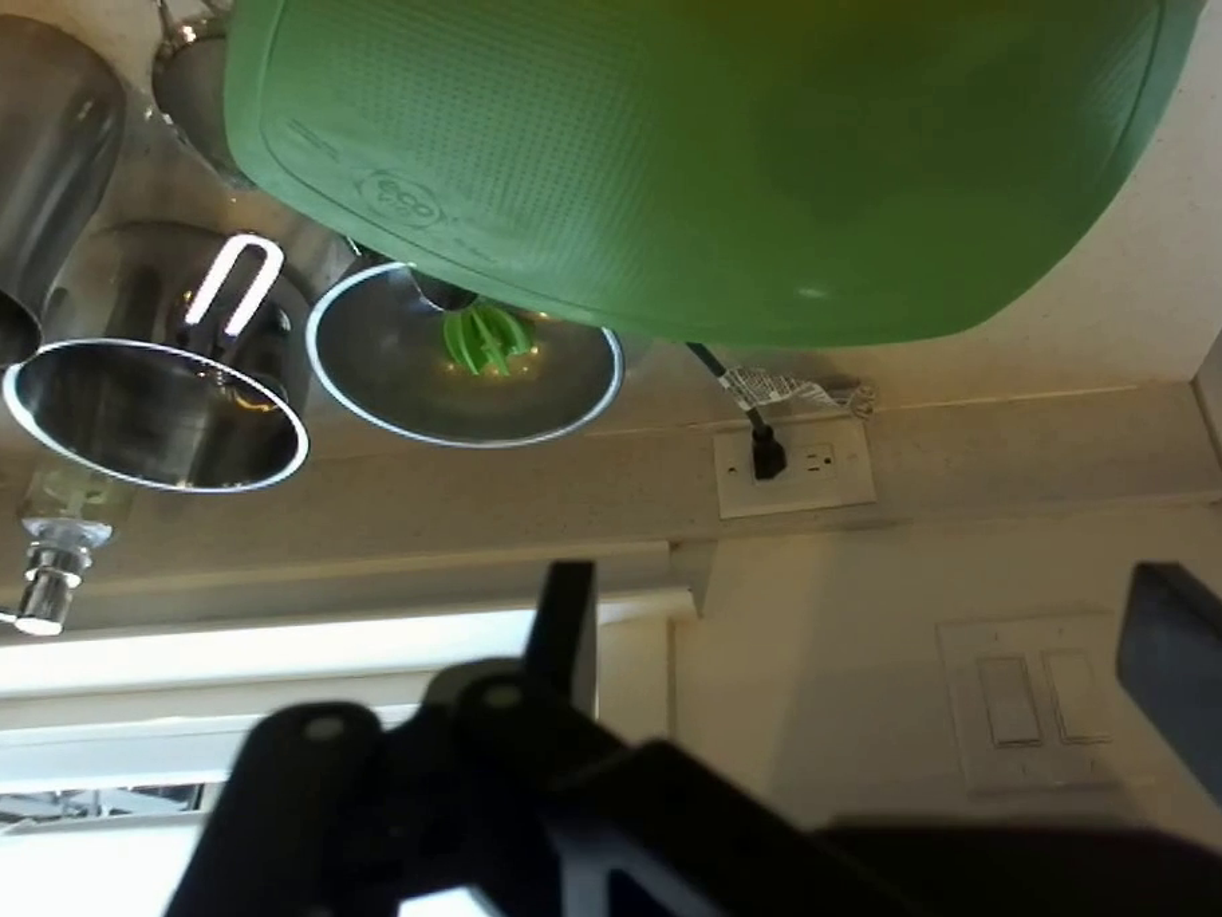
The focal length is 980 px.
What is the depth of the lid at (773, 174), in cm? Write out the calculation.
Actual size ~ 26.2 cm
Opposite edges: (248, 174), (1130, 174)
Size in pixels = 1130 - 248 = 882 px
Depth = focal length * actual size / size in pixels = 980 * 26.2 / 882 = 29.1 cm
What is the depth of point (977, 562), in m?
0.738
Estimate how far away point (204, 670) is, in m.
0.838
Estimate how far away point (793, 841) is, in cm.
8.5
